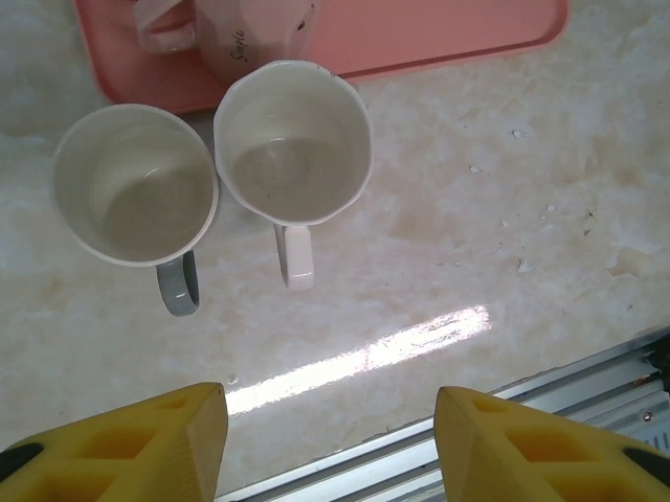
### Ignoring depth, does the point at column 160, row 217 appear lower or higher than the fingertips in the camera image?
Higher.

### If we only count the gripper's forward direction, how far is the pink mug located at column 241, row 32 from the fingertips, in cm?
18.7 centimeters.

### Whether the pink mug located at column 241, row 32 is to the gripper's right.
No.

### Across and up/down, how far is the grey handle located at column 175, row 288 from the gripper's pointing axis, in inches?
3.4 inches left / 1.7 inches down.

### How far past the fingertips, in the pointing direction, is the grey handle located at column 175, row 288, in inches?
4.9 inches.

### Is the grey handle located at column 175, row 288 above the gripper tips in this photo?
Yes.

